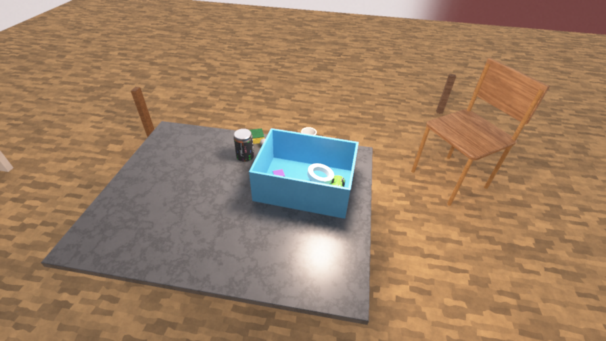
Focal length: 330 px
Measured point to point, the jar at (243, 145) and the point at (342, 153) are 0.5 meters apart.
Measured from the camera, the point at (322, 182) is 1.4 meters away.
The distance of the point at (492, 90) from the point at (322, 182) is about 1.6 meters.
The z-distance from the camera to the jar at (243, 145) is 1.5 meters.
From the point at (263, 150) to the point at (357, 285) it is 0.7 meters.
